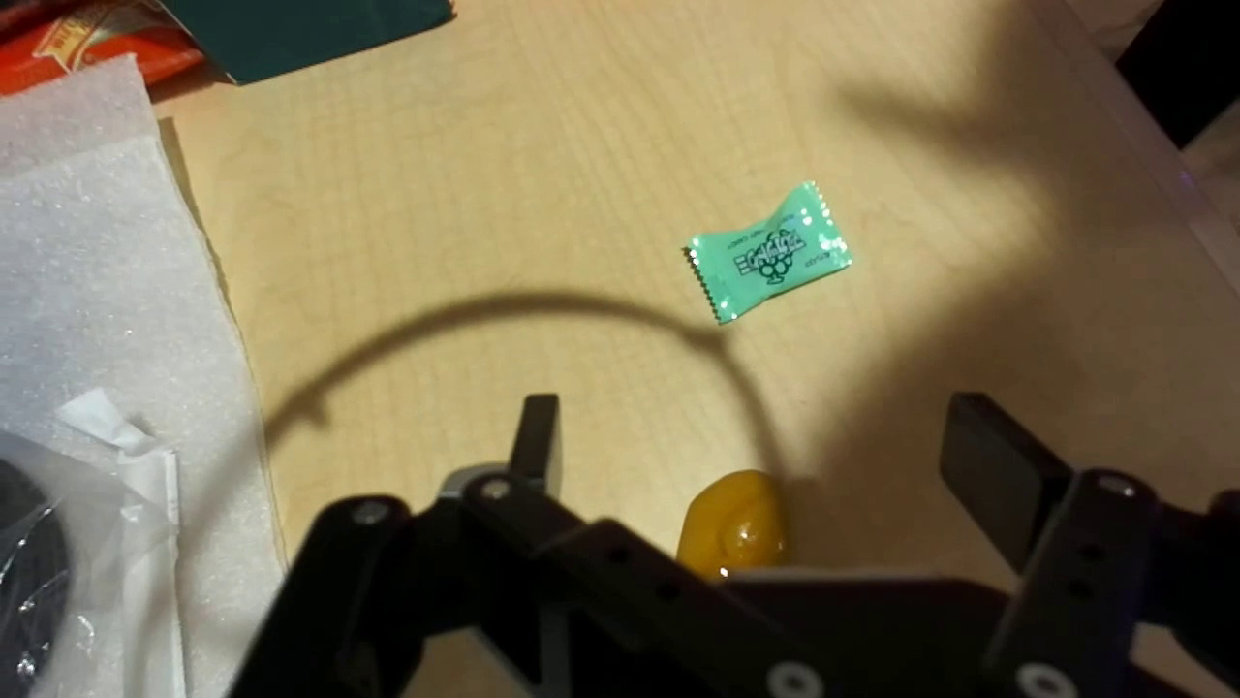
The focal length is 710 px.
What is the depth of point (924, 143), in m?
0.295
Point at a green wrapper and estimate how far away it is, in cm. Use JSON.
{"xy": [768, 258], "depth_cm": 27.2}
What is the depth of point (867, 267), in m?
0.279
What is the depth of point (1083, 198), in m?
0.281
